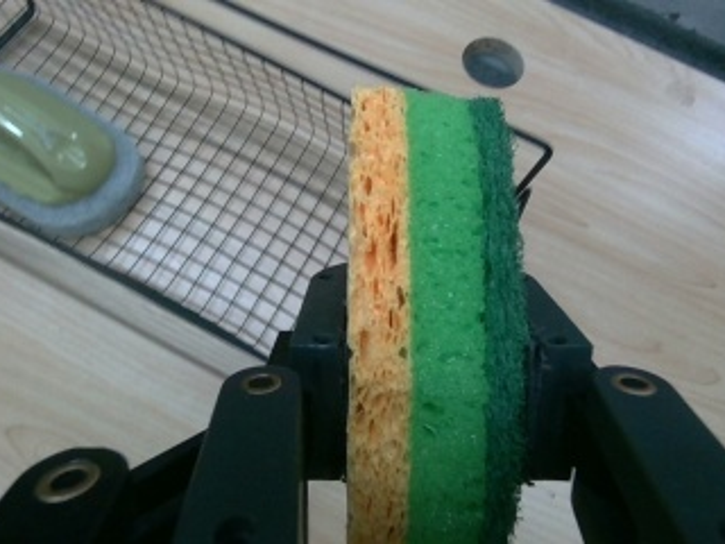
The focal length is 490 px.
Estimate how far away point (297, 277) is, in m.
0.32
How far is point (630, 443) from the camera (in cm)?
6.1
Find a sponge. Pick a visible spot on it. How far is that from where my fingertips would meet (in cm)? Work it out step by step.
Where the fingertips would meet: at (416, 309), depth ≈ 11.2 cm
Sponge: at (436, 300), depth ≈ 7.6 cm
Forward = object depth - fingertip depth = 7.6 - 11.2 = -3.6 cm
Right of the fingertips ≈ 0.0 cm
Down from the fingertips ≈ -0.4 cm
Total distance = √(forward² + right² + down²) = √((-3.6)² + 0.0² + (-0.4)²) = 3.6 cm
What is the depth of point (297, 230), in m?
0.33
